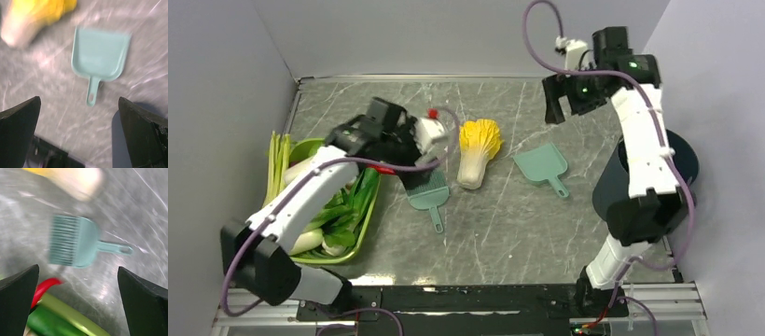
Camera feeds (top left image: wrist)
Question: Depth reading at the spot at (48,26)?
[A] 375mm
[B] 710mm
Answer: A

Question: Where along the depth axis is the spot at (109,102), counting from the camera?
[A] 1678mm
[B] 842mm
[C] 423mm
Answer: C

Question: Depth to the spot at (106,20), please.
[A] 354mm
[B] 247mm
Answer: A

